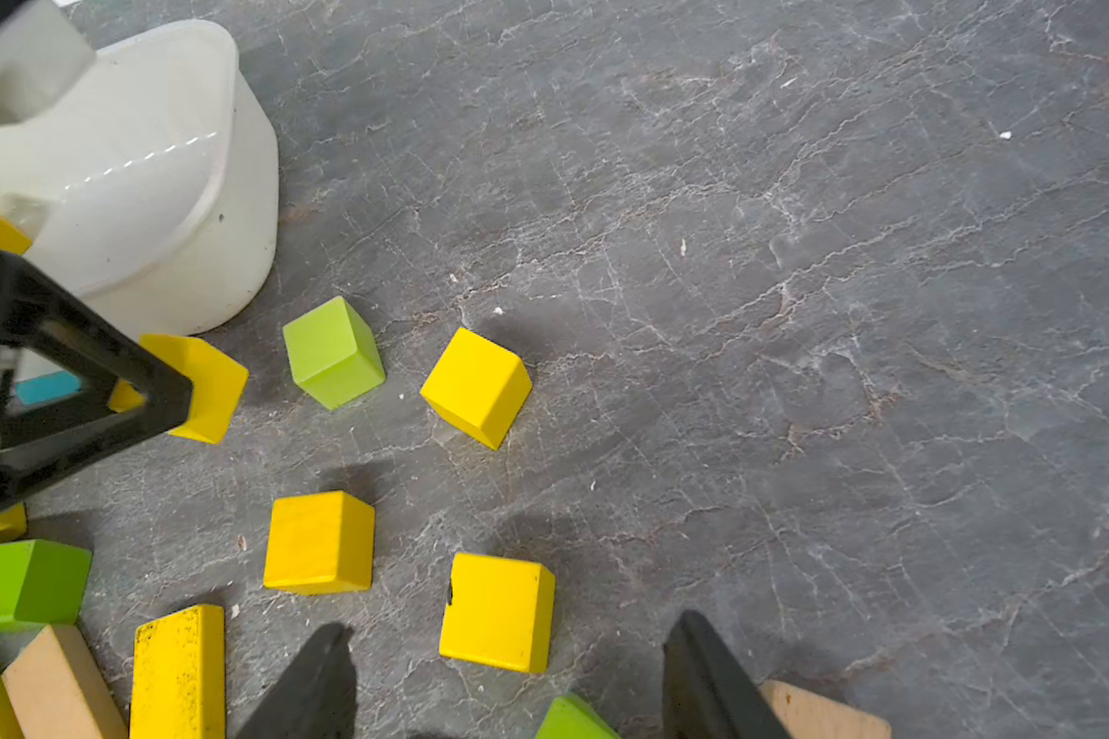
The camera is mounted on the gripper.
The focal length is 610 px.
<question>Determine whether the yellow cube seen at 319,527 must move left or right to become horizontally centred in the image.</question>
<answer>right</answer>
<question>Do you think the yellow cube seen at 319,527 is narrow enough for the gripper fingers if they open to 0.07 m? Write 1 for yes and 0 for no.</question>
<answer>1</answer>
